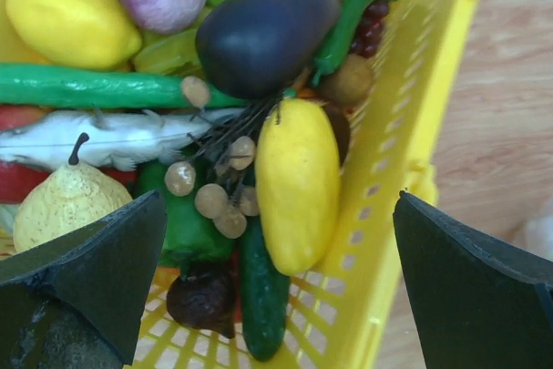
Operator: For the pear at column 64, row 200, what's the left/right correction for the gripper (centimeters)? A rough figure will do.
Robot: Left: 12 centimeters
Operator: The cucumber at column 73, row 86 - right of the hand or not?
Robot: No
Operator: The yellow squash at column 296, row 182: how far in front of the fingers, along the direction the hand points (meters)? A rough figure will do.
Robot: About 0.06 meters
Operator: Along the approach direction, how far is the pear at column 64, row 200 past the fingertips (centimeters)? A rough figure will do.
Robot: About 4 centimeters
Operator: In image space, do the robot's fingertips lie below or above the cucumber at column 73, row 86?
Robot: Below
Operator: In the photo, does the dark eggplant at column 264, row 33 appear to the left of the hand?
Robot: Yes
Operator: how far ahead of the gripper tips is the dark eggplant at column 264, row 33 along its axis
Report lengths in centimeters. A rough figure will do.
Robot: About 15 centimeters
